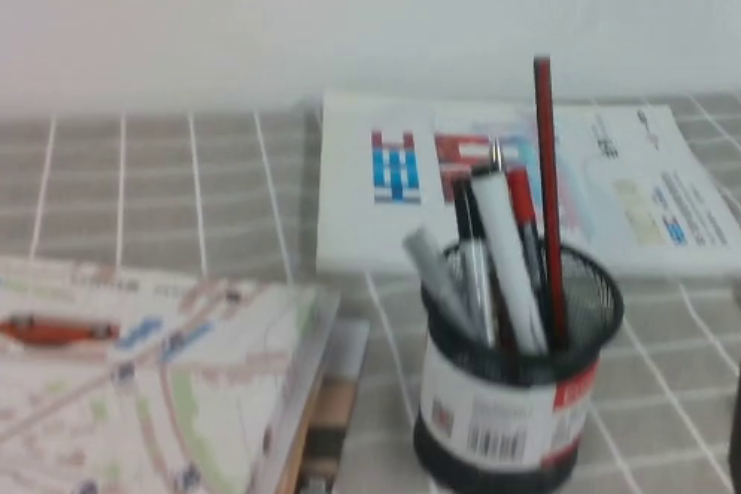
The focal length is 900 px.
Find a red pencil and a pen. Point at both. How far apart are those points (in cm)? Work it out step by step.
Red pencil: pixel (561, 320), depth ~ 39.9 cm
Pen: pixel (488, 184), depth ~ 39.2 cm
Offset across the image ~ 6.8 cm
Depth offset = 39.9 - 39.2 = 0.7 cm
Straight-line distance = sqrt(offset across the image**2 + depth offset**2) = sqrt(6.8**2 + 0.7**2) = 6.8 cm
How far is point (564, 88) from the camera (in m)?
0.771
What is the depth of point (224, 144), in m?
0.651
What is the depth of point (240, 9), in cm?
66.5
